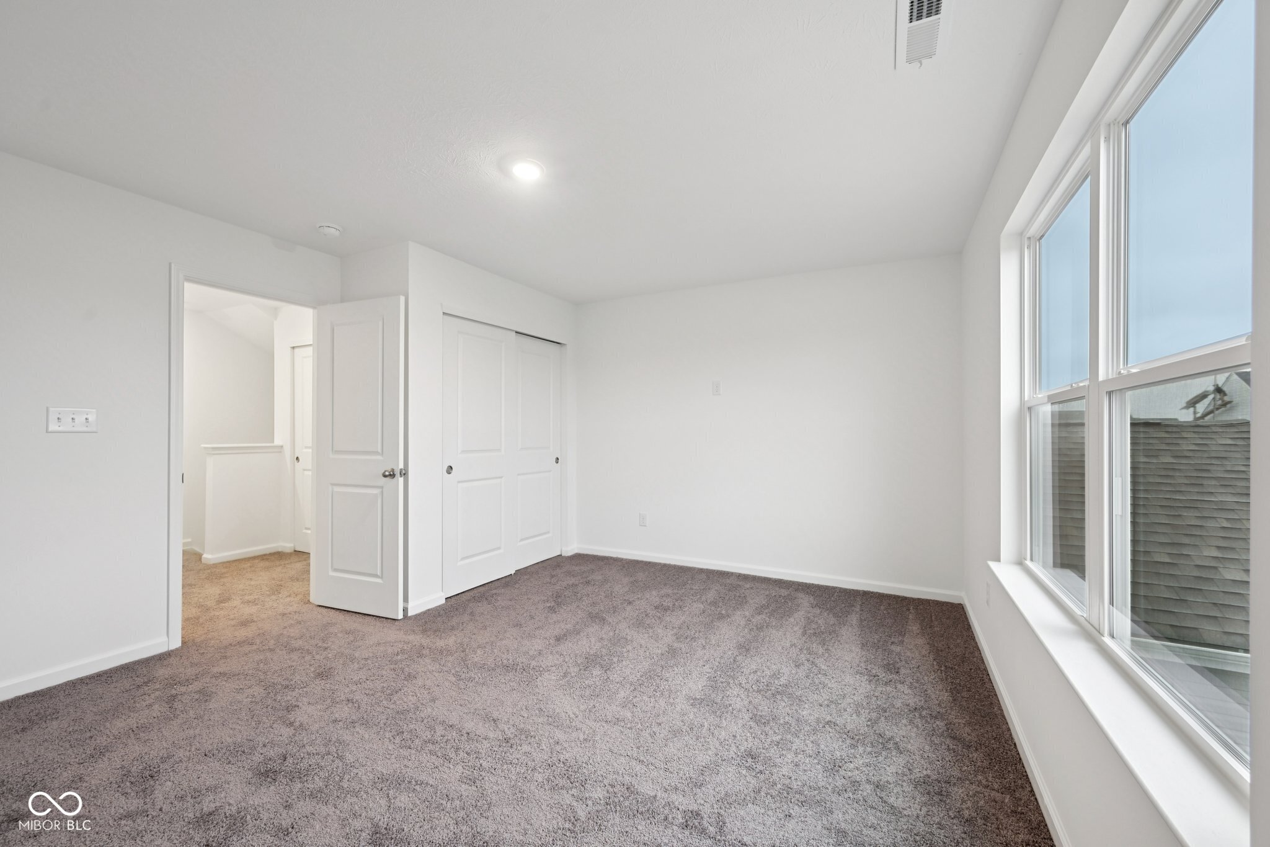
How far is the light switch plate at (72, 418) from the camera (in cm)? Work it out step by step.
Edges: (47, 420), (96, 420)
True span ≈ 24.0 cm
Span in pixels = 96 − 47 = 49 px
Focal length ≈ 490 px
Depth = focal length × true span ÷ span in pixels = 490 × 24.0 ÷ 49 = 240.0 cm
